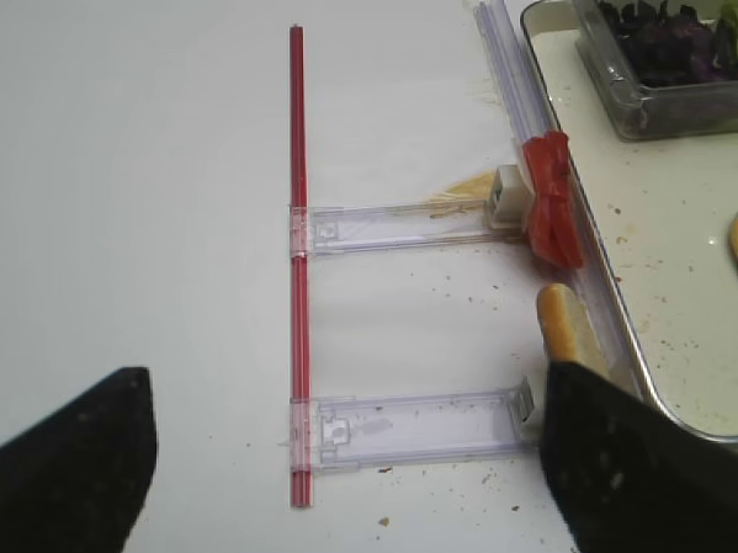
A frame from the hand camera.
The off-center distance of the red strip located at (301, 360) from the gripper centerline is 2.5 centimeters left.
From the viewpoint of this photo, the red strip located at (301, 360) is 35.8 centimeters away.
